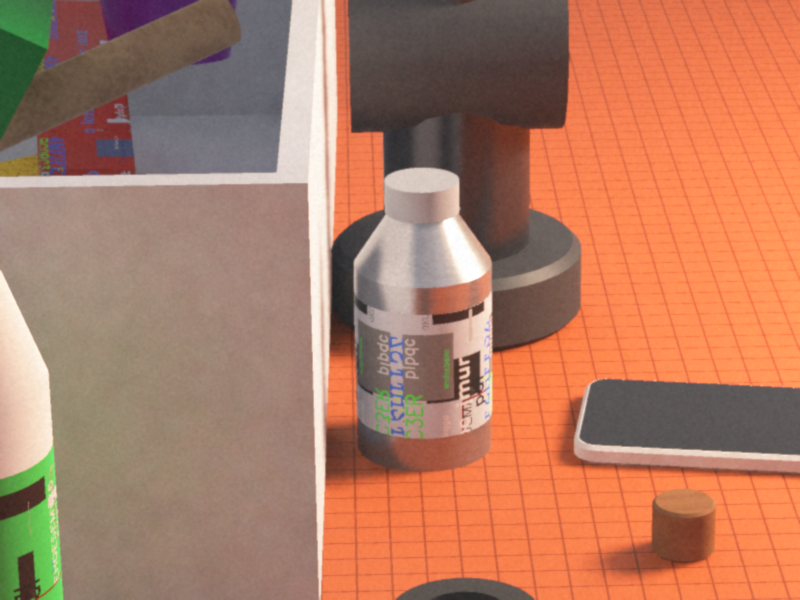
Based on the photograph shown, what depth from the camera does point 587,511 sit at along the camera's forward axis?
3.684 feet

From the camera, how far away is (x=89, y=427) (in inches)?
39.84

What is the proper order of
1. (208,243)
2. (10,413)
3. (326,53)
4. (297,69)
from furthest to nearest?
(326,53)
(297,69)
(208,243)
(10,413)

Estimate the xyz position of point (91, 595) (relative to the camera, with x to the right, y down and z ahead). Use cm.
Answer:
(-11.2, 10.8, 103.7)

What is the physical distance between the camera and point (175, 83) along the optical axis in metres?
1.580

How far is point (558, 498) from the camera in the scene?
113.4 centimetres

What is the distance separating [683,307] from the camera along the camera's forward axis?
1321 millimetres

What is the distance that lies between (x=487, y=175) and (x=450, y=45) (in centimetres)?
6.7

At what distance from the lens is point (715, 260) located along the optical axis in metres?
1.376

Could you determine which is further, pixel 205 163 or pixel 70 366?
pixel 205 163

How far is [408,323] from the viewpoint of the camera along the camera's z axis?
3.723 ft

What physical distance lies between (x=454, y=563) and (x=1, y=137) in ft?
0.965

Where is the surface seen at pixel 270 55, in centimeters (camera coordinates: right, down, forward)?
(-7.2, -13.5, 157.4)

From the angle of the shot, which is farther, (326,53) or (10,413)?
(326,53)

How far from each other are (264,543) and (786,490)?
23.1cm

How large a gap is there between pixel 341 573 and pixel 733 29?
75.1 centimetres

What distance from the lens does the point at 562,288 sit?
128.2 cm
